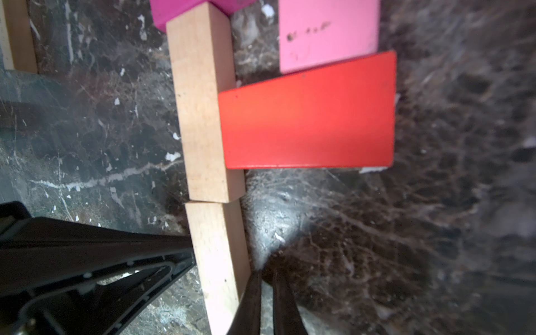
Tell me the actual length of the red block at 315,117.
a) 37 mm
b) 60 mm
b) 60 mm
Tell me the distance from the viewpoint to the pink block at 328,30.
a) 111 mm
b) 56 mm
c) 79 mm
b) 56 mm
